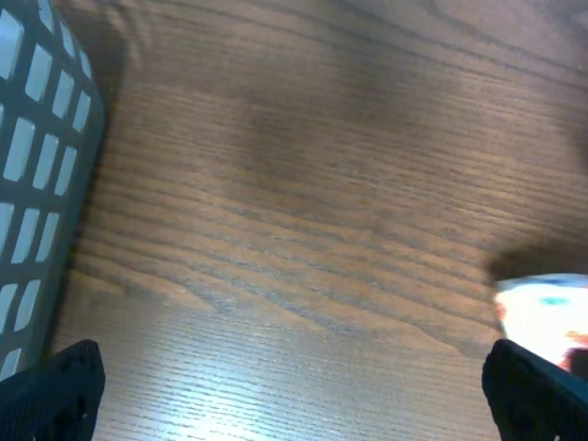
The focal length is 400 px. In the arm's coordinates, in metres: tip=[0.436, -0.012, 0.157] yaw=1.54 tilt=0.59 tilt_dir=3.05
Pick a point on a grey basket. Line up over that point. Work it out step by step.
Grey basket: pixel (1, 108)
Going straight down, the gripper lands at: (281, 307)
Error right in the image ≈ -0.109 m
Error up in the image ≈ 0.083 m
Image right, in the arm's axes = (cos(yaw), sin(yaw)) = (cos(1.54), sin(1.54)) = (0.031, 1.000)
Image up, in the arm's axes = (-sin(yaw), cos(yaw)) = (-1.000, 0.031)
Move = error right * image right + error up * image up = -0.109 * (0.031, 1.000) + 0.083 * (-1.000, 0.031) = (-0.086, -0.106) m
Goal = tip + move = (0.436, -0.012) + (-0.086, -0.106) = (0.350, -0.118) m
Length of the move = sqrt((-0.086)^2 + (-0.106)^2) = 0.136 m
Lined up already (within 0.02 m)? 0.136 >= 0.02, so no
